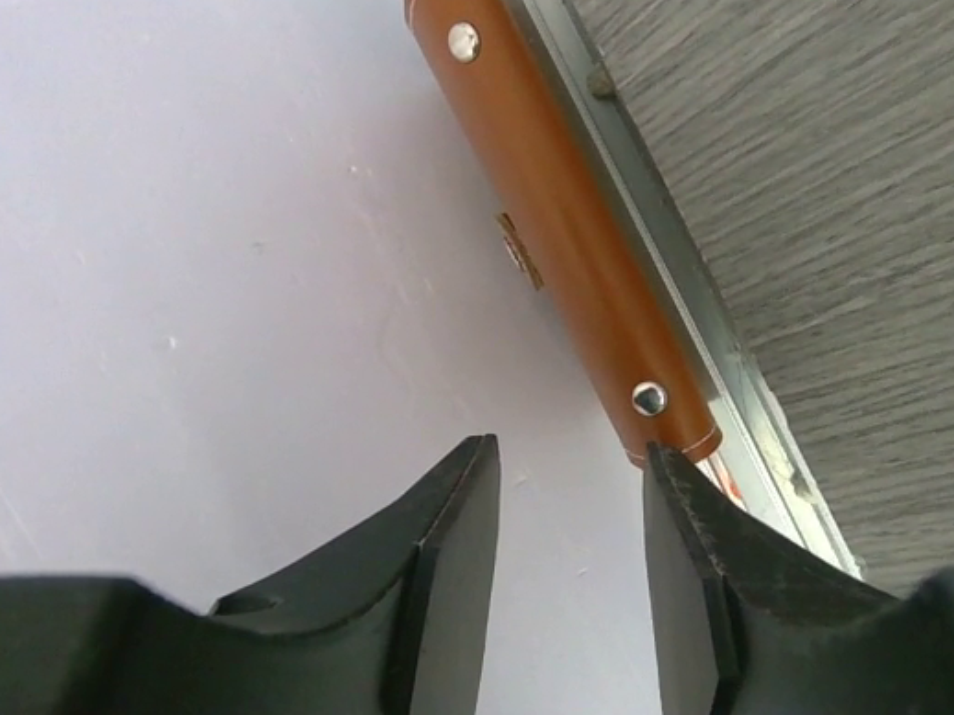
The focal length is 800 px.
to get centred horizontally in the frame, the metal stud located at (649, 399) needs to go left.
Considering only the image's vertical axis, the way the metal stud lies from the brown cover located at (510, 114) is down.
